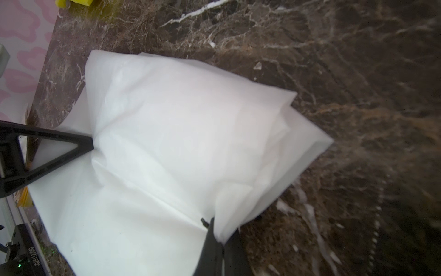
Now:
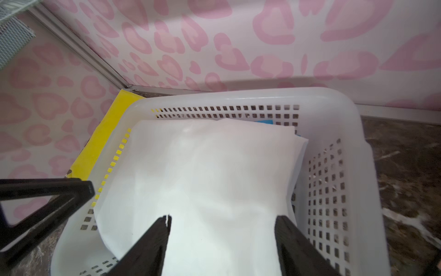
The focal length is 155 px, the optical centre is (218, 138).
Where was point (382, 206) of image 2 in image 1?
out of view
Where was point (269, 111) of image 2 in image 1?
out of view
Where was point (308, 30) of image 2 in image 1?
out of view
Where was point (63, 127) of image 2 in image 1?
out of view
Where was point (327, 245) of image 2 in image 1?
out of view
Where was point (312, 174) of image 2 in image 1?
out of view
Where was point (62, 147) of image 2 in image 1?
out of view
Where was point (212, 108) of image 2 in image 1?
out of view
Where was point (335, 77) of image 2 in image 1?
out of view
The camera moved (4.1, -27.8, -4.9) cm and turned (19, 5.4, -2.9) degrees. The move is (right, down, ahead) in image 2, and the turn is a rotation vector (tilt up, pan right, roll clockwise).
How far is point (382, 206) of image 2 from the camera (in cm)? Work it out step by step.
Match in image 1: out of view, so can't triangulate
Depth by eye ~ 19.1 cm
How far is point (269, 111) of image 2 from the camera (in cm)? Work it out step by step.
Match in image 1: out of view, so can't triangulate
Depth by eye ~ 20.9 cm
